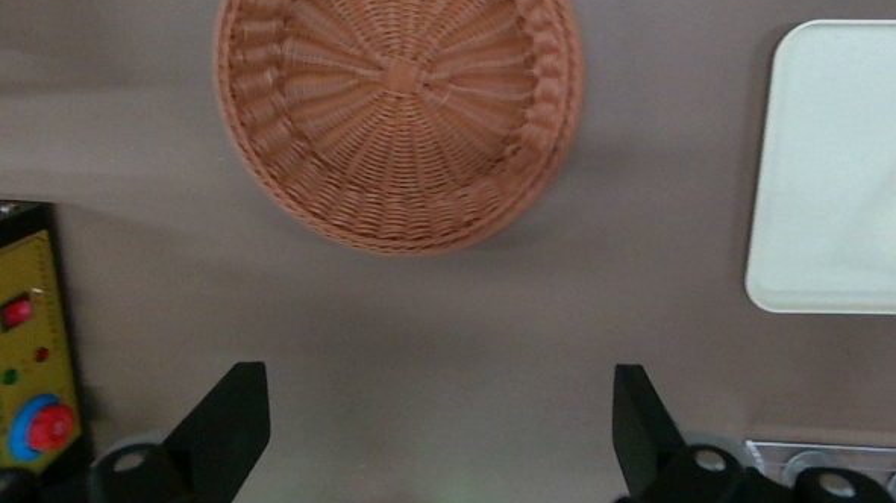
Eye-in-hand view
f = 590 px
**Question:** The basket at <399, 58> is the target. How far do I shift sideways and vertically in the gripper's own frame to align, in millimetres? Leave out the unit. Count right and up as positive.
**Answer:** [-62, 101]

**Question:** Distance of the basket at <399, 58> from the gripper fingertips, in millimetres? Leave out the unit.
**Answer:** 375

